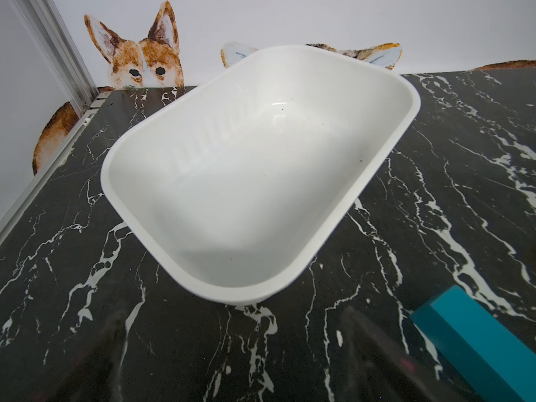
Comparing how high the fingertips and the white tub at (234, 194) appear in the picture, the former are lower.
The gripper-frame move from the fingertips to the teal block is 120 millimeters right, 26 millimeters down and 5 millimeters forward.
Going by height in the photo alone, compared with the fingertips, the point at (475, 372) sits lower.
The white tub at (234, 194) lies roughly 134 millimeters from the fingertips.
